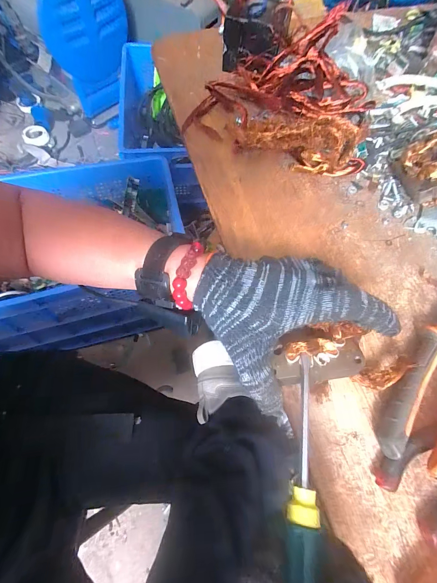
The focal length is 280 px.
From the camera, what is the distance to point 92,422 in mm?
346

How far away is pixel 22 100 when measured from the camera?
4.207ft

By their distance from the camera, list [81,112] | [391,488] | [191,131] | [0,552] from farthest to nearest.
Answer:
[81,112]
[191,131]
[0,552]
[391,488]

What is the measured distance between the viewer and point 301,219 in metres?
0.330

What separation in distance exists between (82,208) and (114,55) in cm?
125.5

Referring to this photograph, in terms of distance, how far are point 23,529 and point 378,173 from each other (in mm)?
591

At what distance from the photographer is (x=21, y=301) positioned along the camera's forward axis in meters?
0.596

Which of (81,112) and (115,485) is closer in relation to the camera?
(115,485)

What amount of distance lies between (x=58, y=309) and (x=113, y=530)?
0.612 metres

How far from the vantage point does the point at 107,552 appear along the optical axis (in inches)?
28.40

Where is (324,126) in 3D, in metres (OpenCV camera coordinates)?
(0.124, -0.193, 0.322)

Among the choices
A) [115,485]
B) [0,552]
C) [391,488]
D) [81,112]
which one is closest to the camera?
[391,488]

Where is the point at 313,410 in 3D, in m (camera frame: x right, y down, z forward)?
(0.085, 0.107, 0.248)

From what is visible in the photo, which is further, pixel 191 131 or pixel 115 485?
pixel 191 131

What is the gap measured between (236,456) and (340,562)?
205 millimetres

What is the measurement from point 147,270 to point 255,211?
0.159 meters

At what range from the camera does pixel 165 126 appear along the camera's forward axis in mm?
1140

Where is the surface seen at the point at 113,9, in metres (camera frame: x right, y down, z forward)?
(-0.397, -1.063, 1.040)

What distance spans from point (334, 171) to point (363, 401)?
273mm

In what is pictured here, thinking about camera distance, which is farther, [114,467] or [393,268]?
[114,467]

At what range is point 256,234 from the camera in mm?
323

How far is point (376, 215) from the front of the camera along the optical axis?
13.24 inches

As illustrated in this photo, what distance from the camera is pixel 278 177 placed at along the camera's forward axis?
0.357 metres
